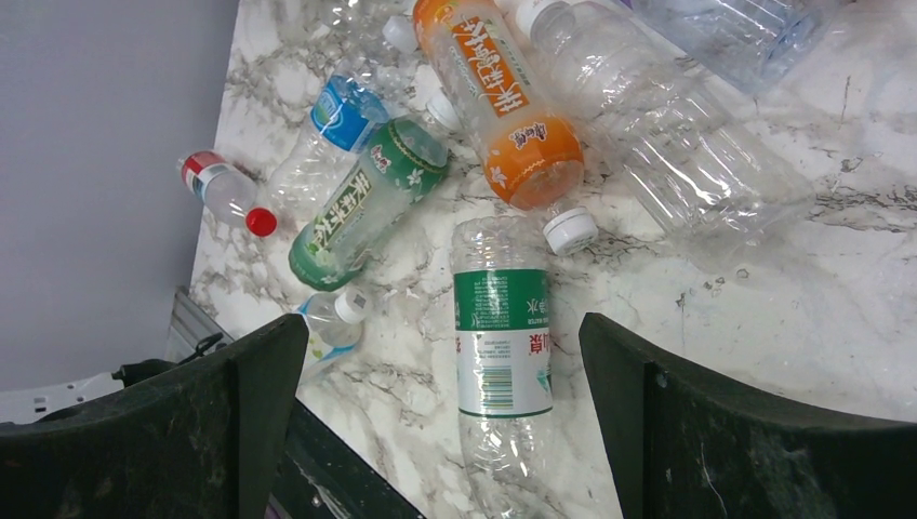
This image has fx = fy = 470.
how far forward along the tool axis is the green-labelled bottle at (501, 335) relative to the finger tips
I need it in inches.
~2.7 in

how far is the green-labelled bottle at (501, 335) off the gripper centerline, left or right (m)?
0.032 m to the right

